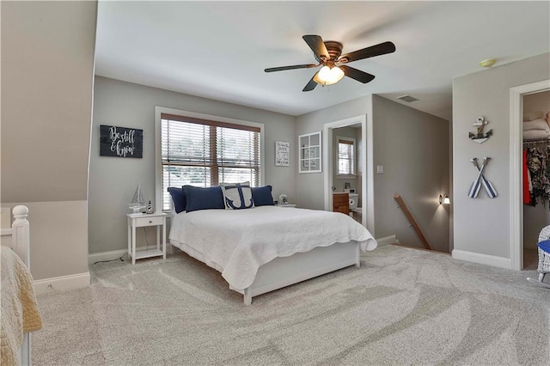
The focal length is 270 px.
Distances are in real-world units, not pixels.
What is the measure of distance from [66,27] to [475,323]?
3.49m

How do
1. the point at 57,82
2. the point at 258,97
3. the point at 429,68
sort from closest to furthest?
the point at 57,82
the point at 429,68
the point at 258,97

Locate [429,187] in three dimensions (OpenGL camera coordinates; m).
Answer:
(3.17, -0.10, -5.46)

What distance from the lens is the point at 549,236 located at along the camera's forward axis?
265 centimetres

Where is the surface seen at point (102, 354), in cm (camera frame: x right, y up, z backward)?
(-104, -103, -160)

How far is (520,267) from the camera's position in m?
3.05

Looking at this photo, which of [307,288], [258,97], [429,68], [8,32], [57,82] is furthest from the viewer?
[258,97]

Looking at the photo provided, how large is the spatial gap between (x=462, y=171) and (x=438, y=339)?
8.41 feet

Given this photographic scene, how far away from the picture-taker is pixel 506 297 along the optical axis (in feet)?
7.64

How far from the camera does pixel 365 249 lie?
3.13 meters

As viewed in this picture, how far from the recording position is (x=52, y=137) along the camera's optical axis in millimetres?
2207

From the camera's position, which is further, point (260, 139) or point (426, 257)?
point (260, 139)

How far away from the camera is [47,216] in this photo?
2586mm

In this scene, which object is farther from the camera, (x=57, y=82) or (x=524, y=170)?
(x=524, y=170)

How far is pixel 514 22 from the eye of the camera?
2.30 metres

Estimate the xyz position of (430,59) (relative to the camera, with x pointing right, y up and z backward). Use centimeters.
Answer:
(176, 140, -301)

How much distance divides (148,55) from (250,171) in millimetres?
2504

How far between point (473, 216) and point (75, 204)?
15.2 feet

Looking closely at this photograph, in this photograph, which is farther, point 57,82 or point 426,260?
point 426,260

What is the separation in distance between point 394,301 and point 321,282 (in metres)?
0.71

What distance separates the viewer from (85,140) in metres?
2.36

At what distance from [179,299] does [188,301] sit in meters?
0.11

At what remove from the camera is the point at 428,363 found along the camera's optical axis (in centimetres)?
150
